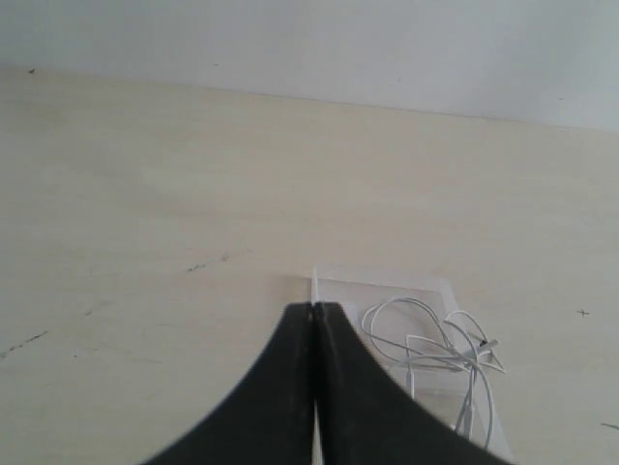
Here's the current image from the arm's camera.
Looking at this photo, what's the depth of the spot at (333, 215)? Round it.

Estimated at 46 centimetres.

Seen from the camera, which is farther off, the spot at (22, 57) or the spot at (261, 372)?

The spot at (22, 57).

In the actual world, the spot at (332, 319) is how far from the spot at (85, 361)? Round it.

Roughly 25 centimetres.

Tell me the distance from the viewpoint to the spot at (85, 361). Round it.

Approximately 30 centimetres.

